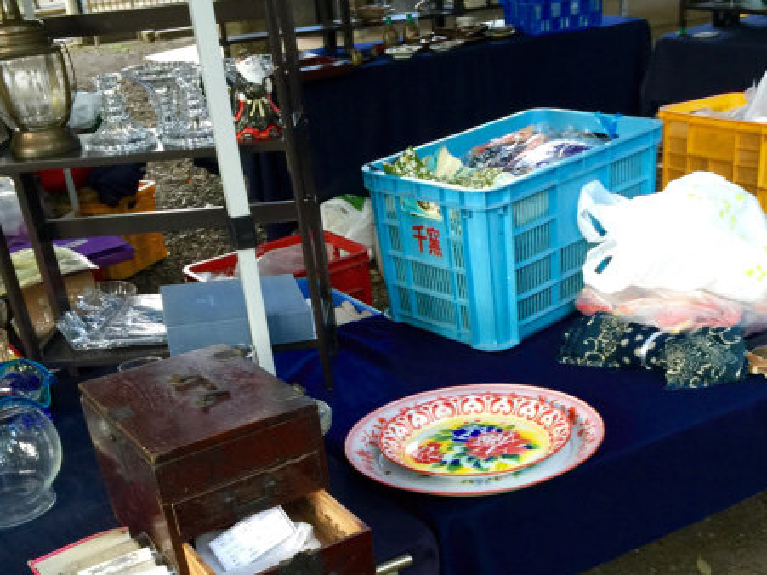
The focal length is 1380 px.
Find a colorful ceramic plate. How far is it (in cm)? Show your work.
Location: (475, 487)
Edges: (349, 460), (601, 436)
Size in the image = √((601 − 349)² + (460 − 436)²) = 253 px
True size ≈ 36.9 cm
Depth = focal length × true size / size in the image = 1380 × 36.9 / 253 = 201.3 cm
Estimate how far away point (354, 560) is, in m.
1.730
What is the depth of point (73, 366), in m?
2.336
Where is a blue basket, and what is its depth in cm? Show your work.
Location: (502, 232)
Edges: (390, 303), (659, 130)
Size in the image = √((659 − 390)² + (303 − 130)²) = 320 px
True size ≈ 55.7 cm
Depth = focal length × true size / size in the image = 1380 × 55.7 / 320 = 240.2 cm
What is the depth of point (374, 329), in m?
2.545
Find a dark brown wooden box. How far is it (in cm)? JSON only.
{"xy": [227, 478], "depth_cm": 173.2}
